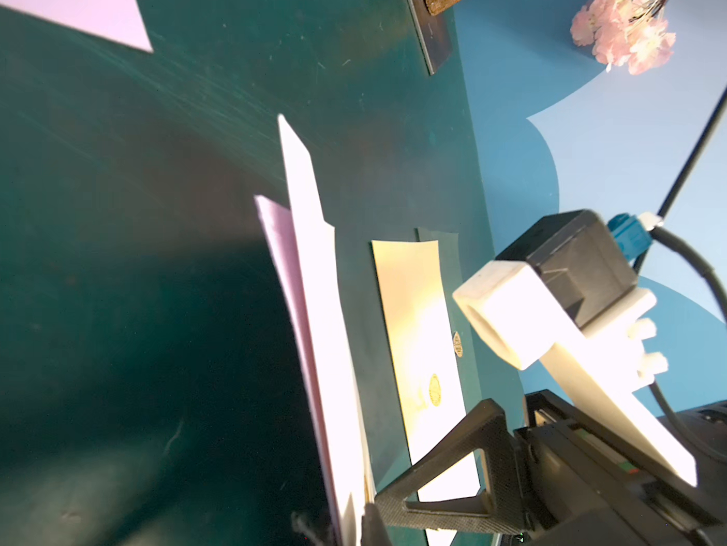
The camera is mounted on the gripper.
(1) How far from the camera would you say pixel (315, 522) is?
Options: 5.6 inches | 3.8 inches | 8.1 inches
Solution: 5.6 inches
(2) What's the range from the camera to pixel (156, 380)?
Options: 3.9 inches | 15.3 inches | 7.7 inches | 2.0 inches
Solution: 3.9 inches
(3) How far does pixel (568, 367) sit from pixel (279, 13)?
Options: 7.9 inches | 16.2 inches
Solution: 7.9 inches
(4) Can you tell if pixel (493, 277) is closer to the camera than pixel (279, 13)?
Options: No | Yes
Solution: Yes
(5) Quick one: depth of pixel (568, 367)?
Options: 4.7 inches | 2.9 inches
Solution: 4.7 inches
